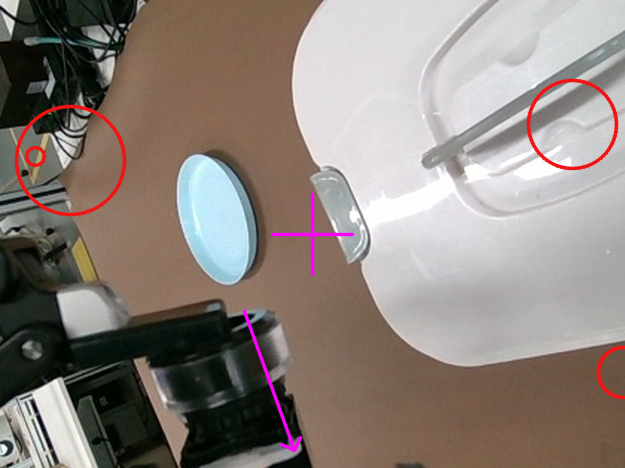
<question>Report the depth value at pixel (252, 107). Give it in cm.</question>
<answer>roughly 70.1 centimeters</answer>
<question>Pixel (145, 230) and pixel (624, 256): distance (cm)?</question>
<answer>roughly 91.2 centimeters</answer>
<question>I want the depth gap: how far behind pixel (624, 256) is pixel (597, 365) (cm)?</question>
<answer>roughly 18.3 centimeters</answer>
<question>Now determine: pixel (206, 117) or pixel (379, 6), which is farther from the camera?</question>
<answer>pixel (206, 117)</answer>
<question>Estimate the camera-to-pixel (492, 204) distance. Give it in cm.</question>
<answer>roughly 29.8 centimeters</answer>
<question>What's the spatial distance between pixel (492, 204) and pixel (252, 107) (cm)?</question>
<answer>roughly 45.5 centimeters</answer>
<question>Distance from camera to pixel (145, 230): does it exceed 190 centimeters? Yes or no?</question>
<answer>no</answer>
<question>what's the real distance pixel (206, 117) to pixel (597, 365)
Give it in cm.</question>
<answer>roughly 56.7 centimeters</answer>
